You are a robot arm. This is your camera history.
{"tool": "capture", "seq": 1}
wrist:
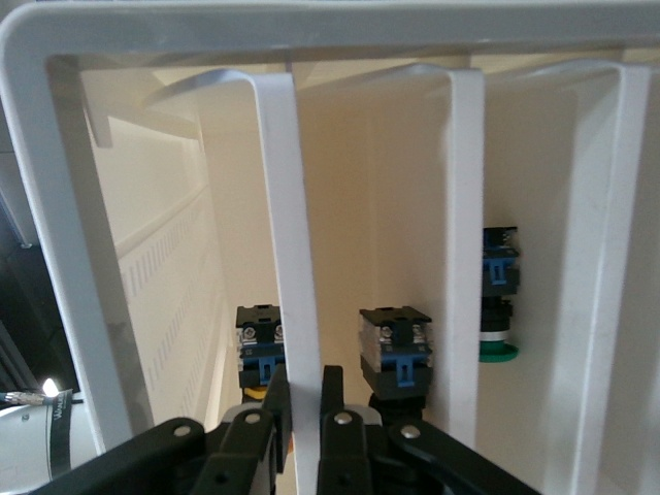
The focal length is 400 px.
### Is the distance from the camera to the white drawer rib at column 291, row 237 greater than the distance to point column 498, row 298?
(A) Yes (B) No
B

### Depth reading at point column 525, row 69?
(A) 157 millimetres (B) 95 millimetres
A

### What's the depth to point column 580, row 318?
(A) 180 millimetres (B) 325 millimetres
A

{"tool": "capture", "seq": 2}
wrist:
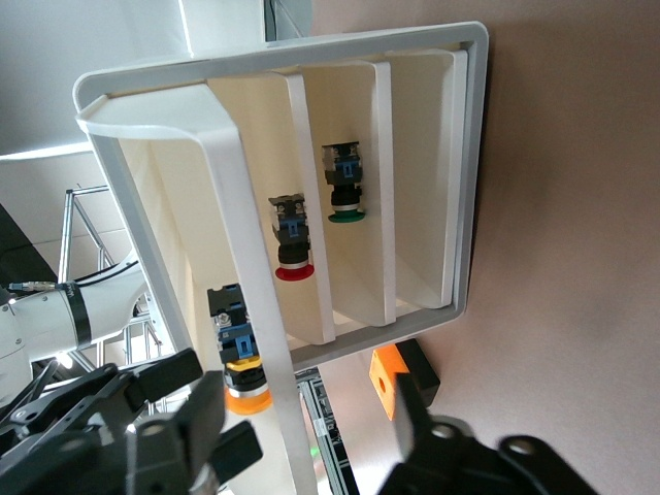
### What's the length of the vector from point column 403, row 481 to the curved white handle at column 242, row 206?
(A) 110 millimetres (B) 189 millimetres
A

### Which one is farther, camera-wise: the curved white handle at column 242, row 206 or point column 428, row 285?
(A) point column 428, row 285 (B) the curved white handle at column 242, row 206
A

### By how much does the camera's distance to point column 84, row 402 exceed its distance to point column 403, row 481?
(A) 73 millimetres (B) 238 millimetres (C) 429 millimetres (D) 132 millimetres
D

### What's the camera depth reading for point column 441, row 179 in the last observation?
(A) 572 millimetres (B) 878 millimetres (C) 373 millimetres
C

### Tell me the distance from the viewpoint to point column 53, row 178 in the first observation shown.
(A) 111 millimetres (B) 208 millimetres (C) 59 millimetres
A

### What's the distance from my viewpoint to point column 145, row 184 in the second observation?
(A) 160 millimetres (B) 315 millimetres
B

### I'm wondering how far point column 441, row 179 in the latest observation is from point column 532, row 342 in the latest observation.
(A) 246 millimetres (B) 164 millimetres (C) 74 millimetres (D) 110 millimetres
B

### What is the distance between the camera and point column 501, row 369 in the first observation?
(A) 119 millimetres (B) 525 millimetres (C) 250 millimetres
C

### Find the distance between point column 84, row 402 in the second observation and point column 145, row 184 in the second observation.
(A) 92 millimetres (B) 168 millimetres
B

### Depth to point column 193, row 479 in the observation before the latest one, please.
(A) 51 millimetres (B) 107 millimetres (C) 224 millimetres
B

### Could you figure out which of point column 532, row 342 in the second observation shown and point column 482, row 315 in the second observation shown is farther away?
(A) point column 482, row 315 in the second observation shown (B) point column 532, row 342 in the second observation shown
A

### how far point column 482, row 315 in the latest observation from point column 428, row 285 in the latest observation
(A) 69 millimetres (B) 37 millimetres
A

